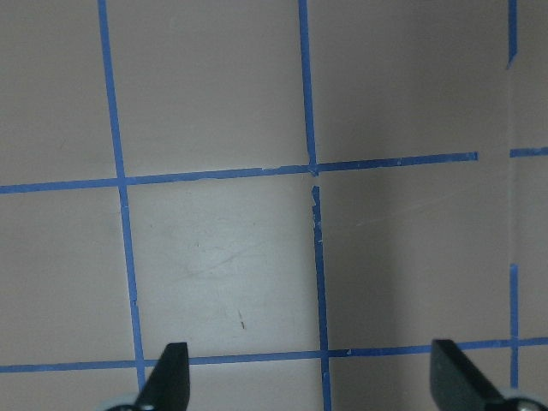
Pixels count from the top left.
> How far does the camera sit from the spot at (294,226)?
roughly 49.4cm
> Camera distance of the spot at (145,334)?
roughly 51.5cm
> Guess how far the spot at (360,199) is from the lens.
roughly 48.8cm
